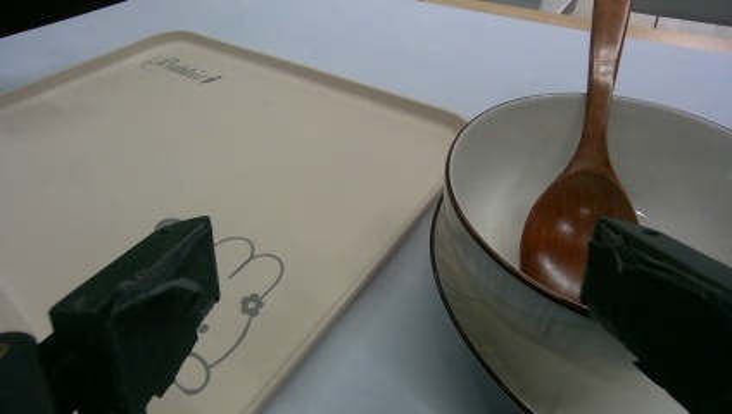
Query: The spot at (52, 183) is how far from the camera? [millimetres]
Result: 256 millimetres
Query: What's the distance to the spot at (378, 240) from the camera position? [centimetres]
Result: 20.5 centimetres
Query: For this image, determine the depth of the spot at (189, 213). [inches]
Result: 9.1 inches
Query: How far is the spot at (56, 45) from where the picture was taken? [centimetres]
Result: 42.5 centimetres
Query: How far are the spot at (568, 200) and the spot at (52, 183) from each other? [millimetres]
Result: 316 millimetres
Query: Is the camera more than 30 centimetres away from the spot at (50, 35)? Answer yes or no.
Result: Yes
